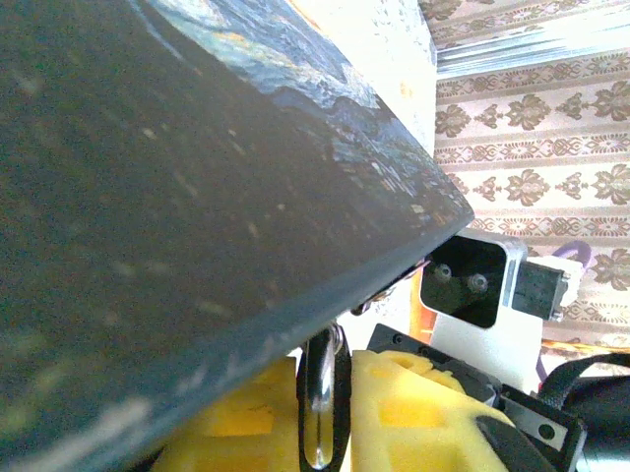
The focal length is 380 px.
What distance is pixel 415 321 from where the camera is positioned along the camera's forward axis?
1.944ft

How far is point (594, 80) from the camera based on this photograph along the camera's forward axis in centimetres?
66.0

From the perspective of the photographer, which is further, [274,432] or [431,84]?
[431,84]

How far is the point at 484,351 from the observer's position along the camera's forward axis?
0.606ft

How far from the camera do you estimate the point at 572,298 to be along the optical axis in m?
0.18

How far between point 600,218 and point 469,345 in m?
0.61

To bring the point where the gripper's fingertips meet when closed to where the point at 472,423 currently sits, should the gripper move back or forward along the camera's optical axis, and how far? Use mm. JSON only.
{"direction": "back", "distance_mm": 32}

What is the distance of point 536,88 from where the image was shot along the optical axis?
701mm

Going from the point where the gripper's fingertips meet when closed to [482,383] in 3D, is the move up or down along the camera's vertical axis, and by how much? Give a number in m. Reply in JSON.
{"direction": "down", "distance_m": 0.025}

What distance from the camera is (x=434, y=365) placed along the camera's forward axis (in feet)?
0.55

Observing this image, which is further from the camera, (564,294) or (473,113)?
(473,113)

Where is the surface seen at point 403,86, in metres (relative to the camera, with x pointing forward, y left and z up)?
(0.537, -0.119, 0.212)

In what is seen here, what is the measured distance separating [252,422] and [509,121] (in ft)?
2.60

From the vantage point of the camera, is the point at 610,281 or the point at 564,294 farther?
the point at 610,281

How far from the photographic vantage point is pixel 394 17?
49.4cm

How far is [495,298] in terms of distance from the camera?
0.17m

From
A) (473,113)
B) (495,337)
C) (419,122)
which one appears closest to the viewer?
(495,337)

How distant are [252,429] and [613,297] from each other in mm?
745

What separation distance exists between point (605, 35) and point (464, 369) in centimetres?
75.3

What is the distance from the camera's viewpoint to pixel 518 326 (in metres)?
0.18

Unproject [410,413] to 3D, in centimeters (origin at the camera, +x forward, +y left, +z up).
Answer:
(7.3, -1.8, -3.4)

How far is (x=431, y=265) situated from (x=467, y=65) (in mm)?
696

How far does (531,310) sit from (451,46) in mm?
719

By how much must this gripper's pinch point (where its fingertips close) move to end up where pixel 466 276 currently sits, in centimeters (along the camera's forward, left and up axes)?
(8.9, -6.9, 1.5)

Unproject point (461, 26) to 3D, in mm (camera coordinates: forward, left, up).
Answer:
(678, -255, 376)

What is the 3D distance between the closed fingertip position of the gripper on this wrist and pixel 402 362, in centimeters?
8.6

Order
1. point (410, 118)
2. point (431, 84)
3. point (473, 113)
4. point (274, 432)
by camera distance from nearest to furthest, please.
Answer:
point (274, 432)
point (410, 118)
point (431, 84)
point (473, 113)
